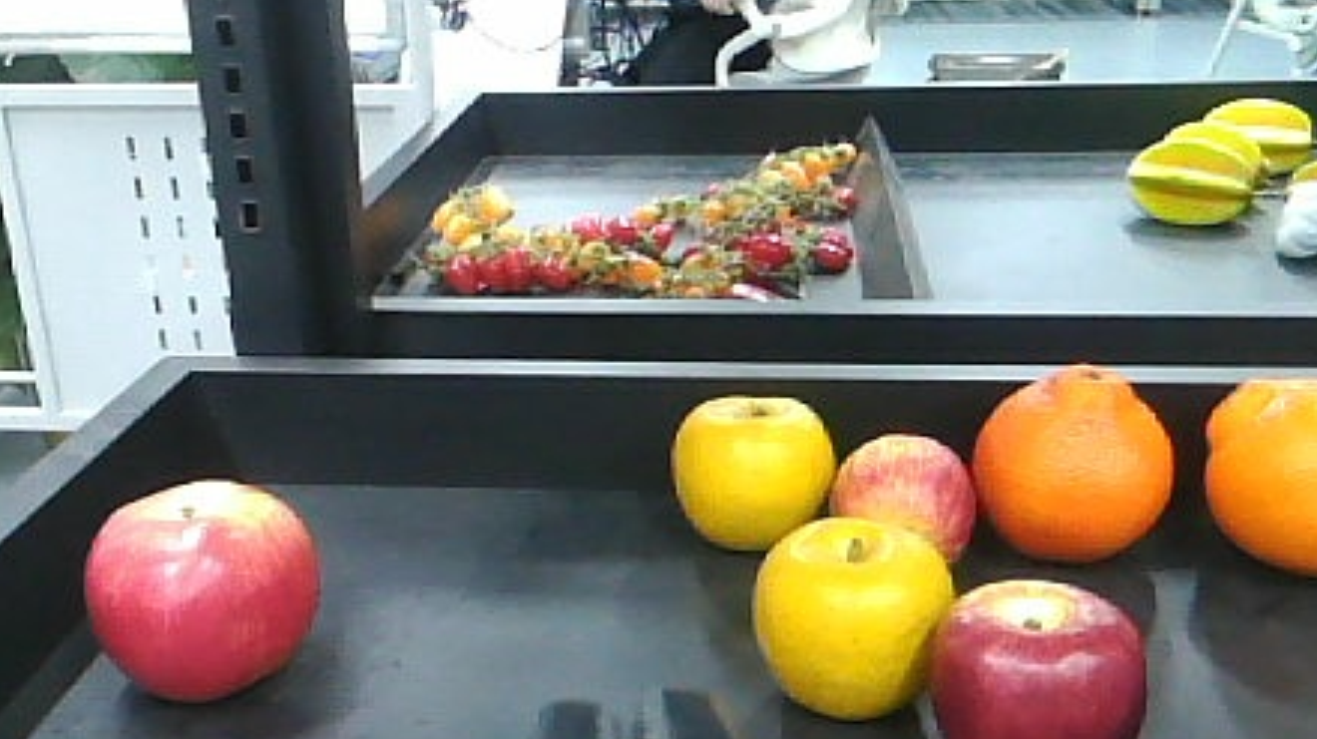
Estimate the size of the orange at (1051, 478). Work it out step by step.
Real size ≈ 9.3 cm
Opposite edges: (987, 511), (1161, 424)
Apparent size = √((1161 - 987)² + (511 - 424)²) = 195 px
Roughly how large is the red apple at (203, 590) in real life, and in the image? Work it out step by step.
Real size ≈ 9.5 cm
Opposite edges: (94, 631), (316, 548)
Apparent size = √((316 - 94)² + (631 - 548)²) = 237 px
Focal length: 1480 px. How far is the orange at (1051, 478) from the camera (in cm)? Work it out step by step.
Distance = focal length · real size / apparent size = 1480 · 9.3 / 195 = 70.6 cm
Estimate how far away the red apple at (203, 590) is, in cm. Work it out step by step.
Distance = focal length · real size / apparent size = 1480 · 9.5 / 237 = 59.3 cm
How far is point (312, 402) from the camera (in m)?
0.842
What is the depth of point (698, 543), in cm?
78.0
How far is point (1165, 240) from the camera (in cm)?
125.1
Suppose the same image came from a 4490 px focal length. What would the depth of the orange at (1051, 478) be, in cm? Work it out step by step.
Distance = focal length · real size / apparent size = 4490 · 9.3 / 195 = 214.1 cm
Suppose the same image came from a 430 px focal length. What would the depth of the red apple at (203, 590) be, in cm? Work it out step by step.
Distance = focal length · real size / apparent size = 430 · 9.5 / 237 = 17.2 cm
